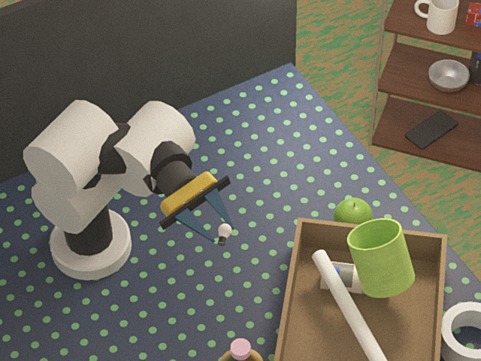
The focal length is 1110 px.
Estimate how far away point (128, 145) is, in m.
1.777
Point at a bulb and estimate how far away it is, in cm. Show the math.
Pixel: (223, 234)
Endpoints: (223, 245), (225, 224)
Size in the image = sqrt((225 - 223)^2 + (245 - 224)^2) = 21 px
True size: about 3.3 cm
Depth = focal length * true size / size in the image = 1110 * 3.3 / 21 = 174.4 cm
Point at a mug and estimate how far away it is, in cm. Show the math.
Pixel: (382, 262)
Endpoints: (369, 220), (393, 296)
Size in the image = sqrt((393 - 369)^2 + (296 - 220)^2) = 80 px
True size: about 13.3 cm
Depth = focal length * true size / size in the image = 1110 * 13.3 / 80 = 184.5 cm
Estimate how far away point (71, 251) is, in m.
1.967
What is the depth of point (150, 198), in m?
2.086
